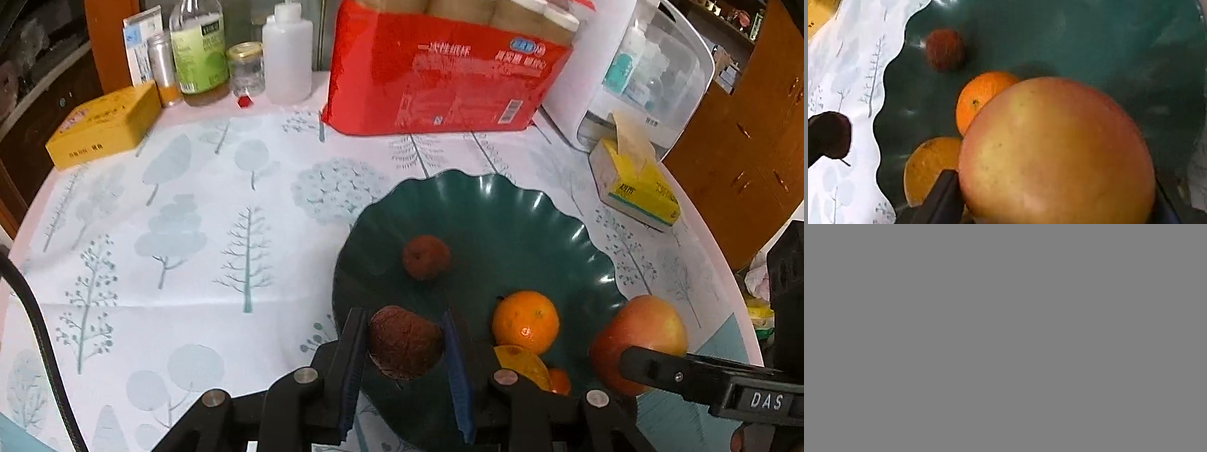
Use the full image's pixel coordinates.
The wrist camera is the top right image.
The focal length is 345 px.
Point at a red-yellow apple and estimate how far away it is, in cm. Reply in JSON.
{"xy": [1058, 166], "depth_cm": 9.0}
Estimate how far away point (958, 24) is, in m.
0.264
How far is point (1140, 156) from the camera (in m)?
0.099
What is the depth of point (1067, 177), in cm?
8.9
